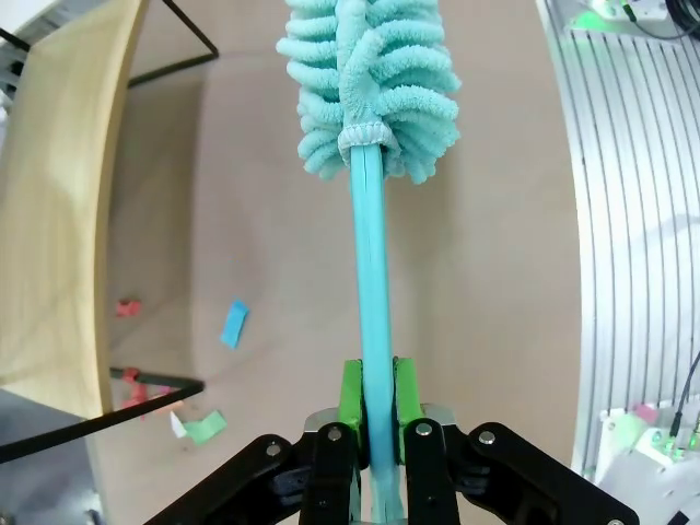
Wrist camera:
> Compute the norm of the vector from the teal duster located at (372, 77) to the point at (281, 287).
~30.5 cm
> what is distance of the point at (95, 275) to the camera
~25.7 cm
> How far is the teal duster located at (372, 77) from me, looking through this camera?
~11.2 cm
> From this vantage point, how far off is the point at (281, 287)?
~39.6 cm
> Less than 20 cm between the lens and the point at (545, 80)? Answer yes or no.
no
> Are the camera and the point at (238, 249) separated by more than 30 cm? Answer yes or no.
yes
